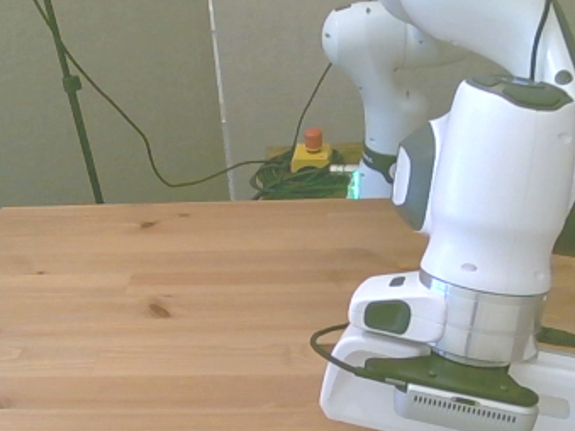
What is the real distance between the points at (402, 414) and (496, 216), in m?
0.163
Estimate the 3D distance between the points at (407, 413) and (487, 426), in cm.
5.5
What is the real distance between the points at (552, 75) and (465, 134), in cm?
19.2
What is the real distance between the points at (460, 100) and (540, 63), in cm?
18.3
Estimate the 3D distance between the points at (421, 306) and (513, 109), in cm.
13.6
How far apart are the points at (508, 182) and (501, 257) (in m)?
0.047
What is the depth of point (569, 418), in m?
0.445
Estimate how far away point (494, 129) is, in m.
0.398
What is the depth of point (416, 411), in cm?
47.3
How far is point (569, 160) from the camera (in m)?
0.406
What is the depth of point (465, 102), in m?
0.419
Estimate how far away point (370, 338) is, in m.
0.461
